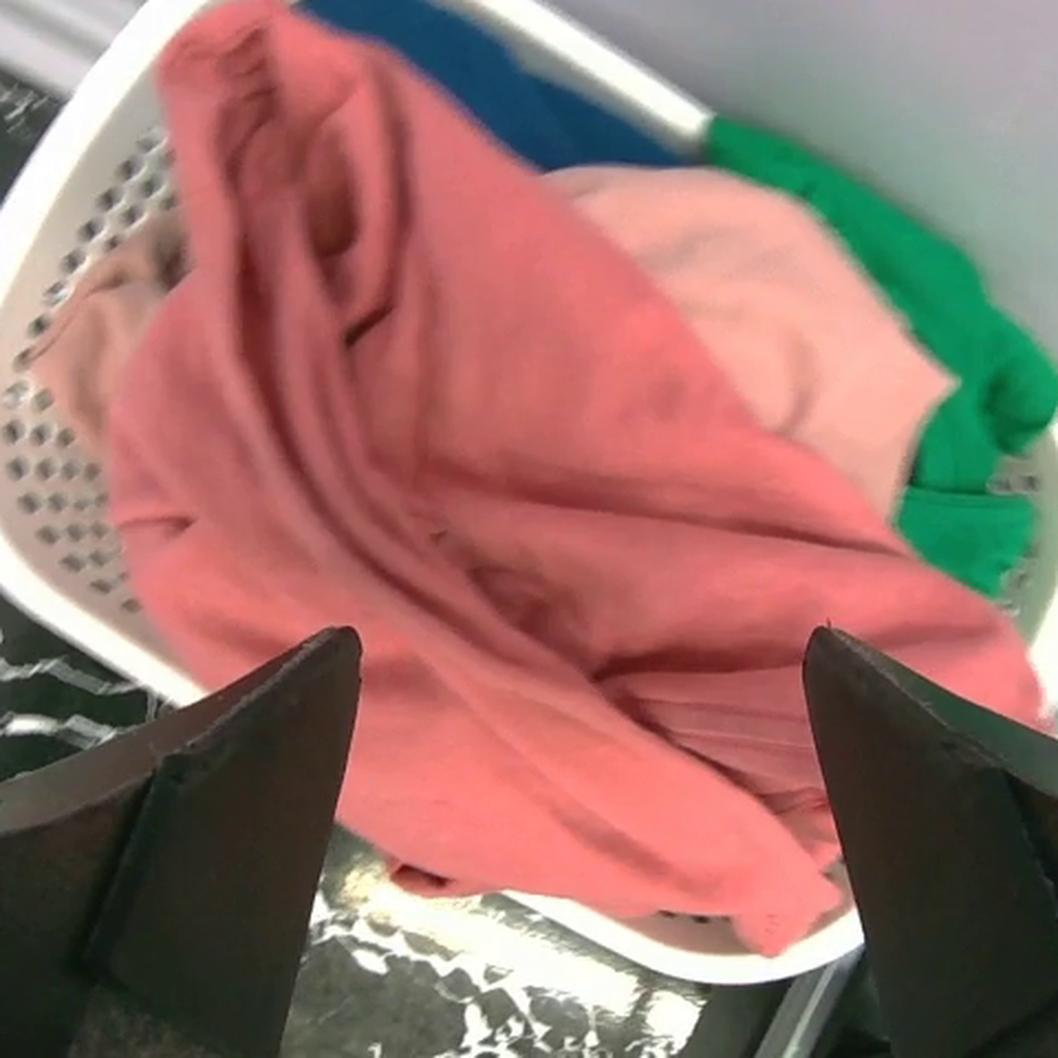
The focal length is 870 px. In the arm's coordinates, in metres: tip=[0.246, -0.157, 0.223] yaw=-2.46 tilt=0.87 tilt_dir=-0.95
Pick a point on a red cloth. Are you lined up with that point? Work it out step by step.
Red cloth: at (415, 417)
Where the gripper would land if lowered vertically: (563, 618)
Error right in the image ≈ -0.035 m
Error up in the image ≈ 0.048 m
Image right, in the arm's axes = (cos(yaw), sin(yaw)) = (cos(-2.46), sin(-2.46)) = (-0.777, -0.630)
Image up, in the arm's axes = (-sin(yaw), cos(yaw)) = (0.630, -0.777)
Move = error right × image right + error up × image up = -0.035 × (-0.777, -0.630) + 0.048 × (0.630, -0.777) = (0.057, -0.015) m
Goal = tip + move = (0.246, -0.157) + (0.057, -0.015) = (0.303, -0.172) m
Length of the move = √(0.057² + (-0.015)²) = 0.059 m
Lined up (within 0.02 m)? 0.059 ≥ 0.02, so no
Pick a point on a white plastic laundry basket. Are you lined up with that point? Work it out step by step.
White plastic laundry basket: at (23, 494)
Where the gripper would land if lowered vertically: (563, 618)
Error right in the image ≈ -0.165 m
Error up in the image ≈ 0.033 m
Image right, in the arm's axes = (cos(yaw), sin(yaw)) = (cos(-2.46), sin(-2.46)) = (-0.777, -0.630)
Image up, in the arm's axes = (-sin(yaw), cos(yaw)) = (0.630, -0.777)
Move = error right × image right + error up × image up = -0.165 × (-0.777, -0.630) + 0.033 × (0.630, -0.777) = (0.149, 0.078) m
Goal = tip + move = (0.246, -0.157) + (0.149, 0.078) = (0.395, -0.079) m
Length of the move = √(0.149² + 0.078²) = 0.168 m
Lined up (within 0.02 m)? 0.168 ≥ 0.02, so no
